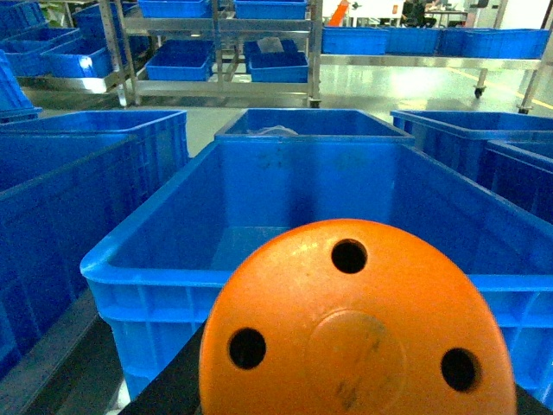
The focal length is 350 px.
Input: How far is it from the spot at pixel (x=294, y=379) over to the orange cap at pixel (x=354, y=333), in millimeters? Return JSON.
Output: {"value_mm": 14}
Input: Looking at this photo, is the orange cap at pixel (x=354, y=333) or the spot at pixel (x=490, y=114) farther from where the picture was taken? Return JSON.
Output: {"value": "spot at pixel (x=490, y=114)"}
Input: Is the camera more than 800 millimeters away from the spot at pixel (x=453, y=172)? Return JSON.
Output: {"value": false}
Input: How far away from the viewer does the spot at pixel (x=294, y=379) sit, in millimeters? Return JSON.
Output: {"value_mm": 64}
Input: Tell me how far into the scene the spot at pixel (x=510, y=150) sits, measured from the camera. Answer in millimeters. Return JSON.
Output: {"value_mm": 541}
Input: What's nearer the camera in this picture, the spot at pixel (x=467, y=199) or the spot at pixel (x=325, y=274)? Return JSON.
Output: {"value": "spot at pixel (x=325, y=274)"}
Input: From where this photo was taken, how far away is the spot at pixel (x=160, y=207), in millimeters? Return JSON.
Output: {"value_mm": 295}
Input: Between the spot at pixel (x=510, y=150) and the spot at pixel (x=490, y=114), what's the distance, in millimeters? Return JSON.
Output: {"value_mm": 592}
